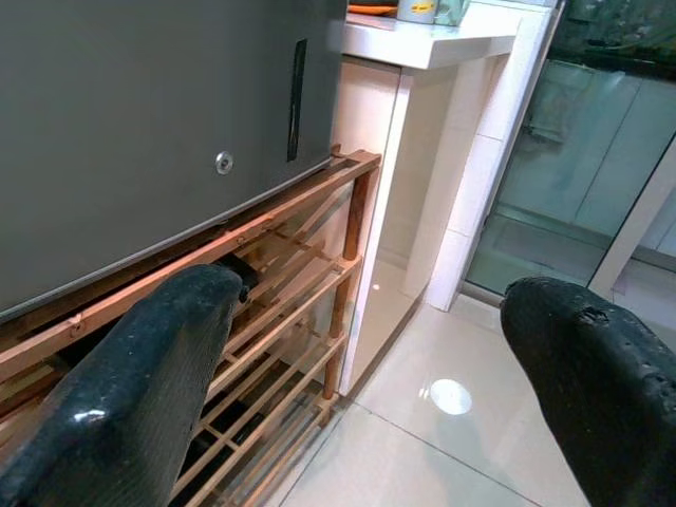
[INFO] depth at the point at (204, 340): 8.0 centimeters
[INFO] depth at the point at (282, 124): 39.0 centimeters
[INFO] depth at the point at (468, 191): 110.6 centimeters
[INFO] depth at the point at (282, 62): 36.0 centimeters
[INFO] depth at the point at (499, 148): 102.4 centimeters
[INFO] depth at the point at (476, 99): 90.4 centimeters
